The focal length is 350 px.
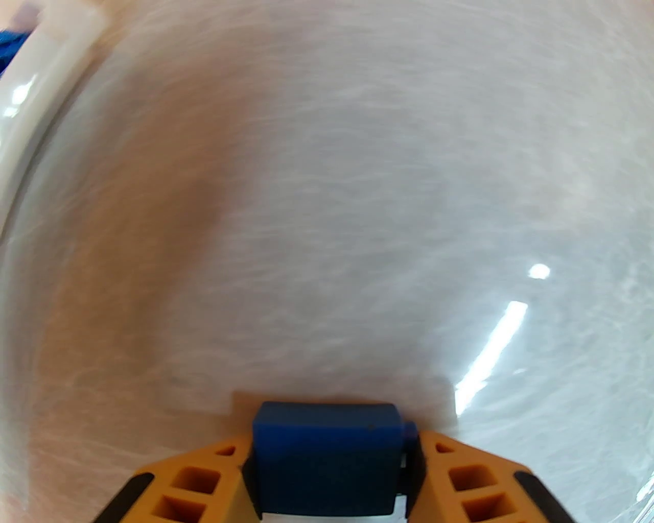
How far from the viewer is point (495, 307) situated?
0.09 m

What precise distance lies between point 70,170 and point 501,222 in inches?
6.01

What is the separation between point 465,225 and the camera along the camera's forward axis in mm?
91

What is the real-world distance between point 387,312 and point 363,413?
0.03 m

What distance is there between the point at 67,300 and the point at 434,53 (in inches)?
6.11

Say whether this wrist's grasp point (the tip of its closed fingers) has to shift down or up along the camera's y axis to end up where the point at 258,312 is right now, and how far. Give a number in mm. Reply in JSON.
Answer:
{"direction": "up", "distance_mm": 35}

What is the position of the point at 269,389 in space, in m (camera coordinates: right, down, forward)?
(-0.016, 0.033, 0.095)

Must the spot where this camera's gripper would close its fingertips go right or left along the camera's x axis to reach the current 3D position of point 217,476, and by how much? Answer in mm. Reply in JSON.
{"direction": "left", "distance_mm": 20}

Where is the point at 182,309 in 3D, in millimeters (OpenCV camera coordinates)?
(-43, 11, 96)

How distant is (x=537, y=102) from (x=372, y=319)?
9.4 cm

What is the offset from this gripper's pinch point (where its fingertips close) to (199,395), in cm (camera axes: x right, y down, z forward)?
(-3.4, -0.8, 0.4)

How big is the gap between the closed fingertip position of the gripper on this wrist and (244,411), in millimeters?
20

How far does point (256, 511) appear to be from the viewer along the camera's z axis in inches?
2.90

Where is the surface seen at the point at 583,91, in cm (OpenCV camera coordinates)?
(10.2, -7.2, 8.8)

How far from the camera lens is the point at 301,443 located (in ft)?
0.26

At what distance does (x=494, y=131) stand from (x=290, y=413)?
103mm

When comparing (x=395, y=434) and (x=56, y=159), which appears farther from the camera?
(x=56, y=159)

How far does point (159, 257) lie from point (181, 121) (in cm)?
4.4

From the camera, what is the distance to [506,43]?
3.51 inches

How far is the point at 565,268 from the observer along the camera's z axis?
90mm

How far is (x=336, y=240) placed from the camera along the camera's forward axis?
0.306 ft

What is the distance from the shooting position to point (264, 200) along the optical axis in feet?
0.31

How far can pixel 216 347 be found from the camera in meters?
0.10
